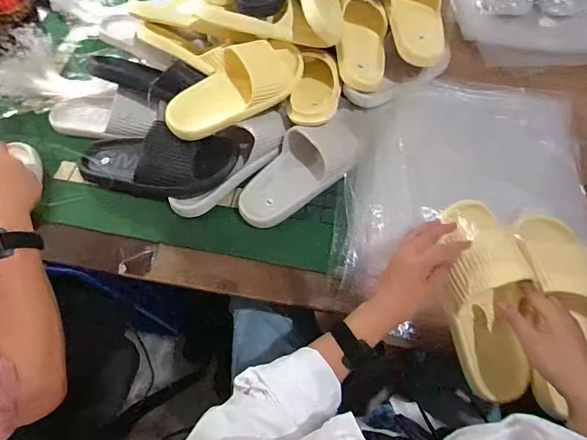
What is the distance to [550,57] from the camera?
2.603 feet

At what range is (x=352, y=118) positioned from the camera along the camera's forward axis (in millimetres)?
677

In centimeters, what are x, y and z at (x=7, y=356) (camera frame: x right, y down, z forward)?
(-32.1, 15.3, 44.2)

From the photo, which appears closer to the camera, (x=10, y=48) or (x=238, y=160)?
(x=238, y=160)

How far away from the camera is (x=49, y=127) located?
2.404 ft

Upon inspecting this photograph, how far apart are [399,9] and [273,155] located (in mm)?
322

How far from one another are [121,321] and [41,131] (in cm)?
39.5

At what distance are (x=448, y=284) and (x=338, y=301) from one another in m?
0.156

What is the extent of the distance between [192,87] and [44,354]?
432mm

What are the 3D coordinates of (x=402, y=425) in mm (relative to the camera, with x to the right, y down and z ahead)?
(132, 249, 475)

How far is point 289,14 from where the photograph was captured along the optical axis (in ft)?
2.082

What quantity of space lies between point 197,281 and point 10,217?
25.6 cm

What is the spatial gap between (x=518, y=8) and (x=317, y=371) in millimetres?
784

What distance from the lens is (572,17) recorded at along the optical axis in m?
0.729

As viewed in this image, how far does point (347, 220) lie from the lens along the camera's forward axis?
0.617 m

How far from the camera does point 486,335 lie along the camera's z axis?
49.0cm

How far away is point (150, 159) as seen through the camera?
0.642 metres

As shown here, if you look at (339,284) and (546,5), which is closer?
(339,284)

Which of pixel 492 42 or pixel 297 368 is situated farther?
pixel 492 42

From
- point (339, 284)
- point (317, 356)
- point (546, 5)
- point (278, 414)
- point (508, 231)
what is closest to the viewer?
point (278, 414)

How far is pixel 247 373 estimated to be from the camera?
446 millimetres

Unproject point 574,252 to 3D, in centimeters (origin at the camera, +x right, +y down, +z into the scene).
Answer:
(35.1, 4.1, 49.1)

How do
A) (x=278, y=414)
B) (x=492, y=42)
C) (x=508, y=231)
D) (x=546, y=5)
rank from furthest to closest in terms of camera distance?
1. (x=492, y=42)
2. (x=546, y=5)
3. (x=508, y=231)
4. (x=278, y=414)
